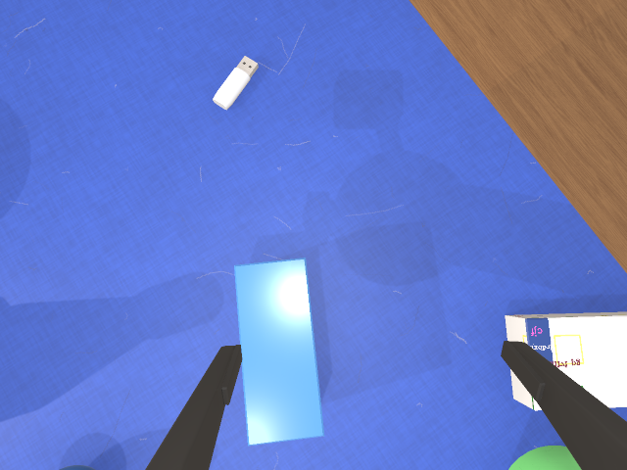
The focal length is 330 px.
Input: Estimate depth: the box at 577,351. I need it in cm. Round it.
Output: ~21 centimetres.
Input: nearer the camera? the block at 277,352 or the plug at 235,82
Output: The block.
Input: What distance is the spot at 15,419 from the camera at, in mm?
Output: ~221 millimetres.
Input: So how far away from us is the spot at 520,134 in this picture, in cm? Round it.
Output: ~113 centimetres.
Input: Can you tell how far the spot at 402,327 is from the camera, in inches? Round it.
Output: ~9 inches.
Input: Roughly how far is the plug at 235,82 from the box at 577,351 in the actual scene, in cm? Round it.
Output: ~30 centimetres.
